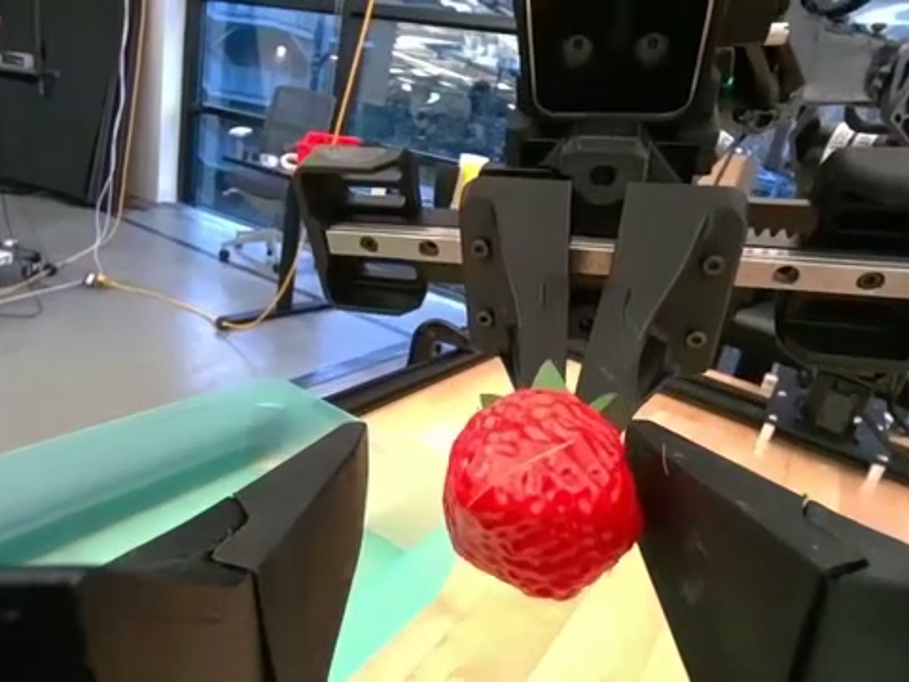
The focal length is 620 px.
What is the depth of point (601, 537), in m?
0.090
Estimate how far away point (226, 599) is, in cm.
5.3
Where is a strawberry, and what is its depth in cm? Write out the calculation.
Location: (540, 504)
Opposite edges: (459, 437), (628, 549)
Apparent size = sqrt((628 - 459)**2 + (549 - 437)**2) = 203 px
Physical size ~ 3.1 cm
Distance from the camera = focal length * physical size / apparent size = 620 * 3.1 / 203 = 9.5 cm
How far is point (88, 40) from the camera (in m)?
3.955
